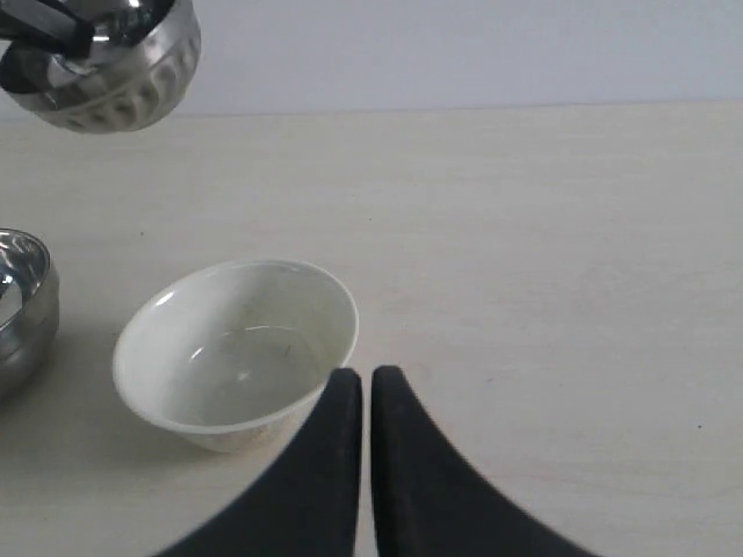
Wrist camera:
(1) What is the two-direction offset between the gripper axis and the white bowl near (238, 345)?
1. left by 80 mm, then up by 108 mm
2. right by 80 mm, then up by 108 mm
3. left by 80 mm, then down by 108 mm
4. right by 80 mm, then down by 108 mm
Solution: 3
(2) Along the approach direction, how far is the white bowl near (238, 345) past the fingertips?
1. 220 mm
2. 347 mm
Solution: 1
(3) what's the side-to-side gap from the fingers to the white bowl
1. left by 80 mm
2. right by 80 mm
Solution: 1
